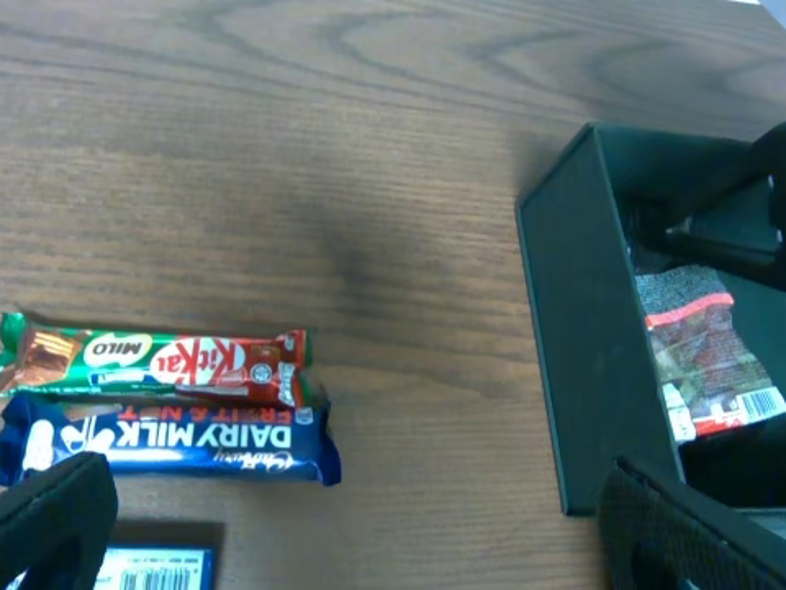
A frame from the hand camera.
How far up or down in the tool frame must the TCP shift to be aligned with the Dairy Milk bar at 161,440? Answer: Down: 81 millimeters
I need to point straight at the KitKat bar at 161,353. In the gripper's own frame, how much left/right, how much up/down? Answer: Left: 84 millimeters; down: 54 millimeters
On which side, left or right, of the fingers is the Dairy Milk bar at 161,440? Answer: Left
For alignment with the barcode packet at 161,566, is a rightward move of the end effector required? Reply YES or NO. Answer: NO
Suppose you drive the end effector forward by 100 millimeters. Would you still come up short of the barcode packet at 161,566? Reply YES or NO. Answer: NO
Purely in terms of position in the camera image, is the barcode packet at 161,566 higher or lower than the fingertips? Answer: Lower
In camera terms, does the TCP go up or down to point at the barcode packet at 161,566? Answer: Down
